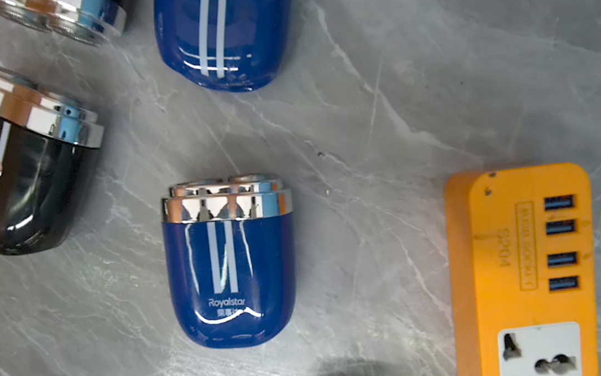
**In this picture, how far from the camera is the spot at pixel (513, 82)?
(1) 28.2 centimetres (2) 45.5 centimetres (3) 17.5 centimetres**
(3)

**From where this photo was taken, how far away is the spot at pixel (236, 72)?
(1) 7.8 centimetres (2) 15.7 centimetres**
(2)

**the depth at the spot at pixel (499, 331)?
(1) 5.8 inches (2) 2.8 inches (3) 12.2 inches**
(1)

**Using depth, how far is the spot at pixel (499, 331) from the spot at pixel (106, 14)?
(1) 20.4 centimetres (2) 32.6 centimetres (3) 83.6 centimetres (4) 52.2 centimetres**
(1)

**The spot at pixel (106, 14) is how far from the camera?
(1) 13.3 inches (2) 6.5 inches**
(2)

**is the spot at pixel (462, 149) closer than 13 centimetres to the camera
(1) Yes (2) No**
(2)

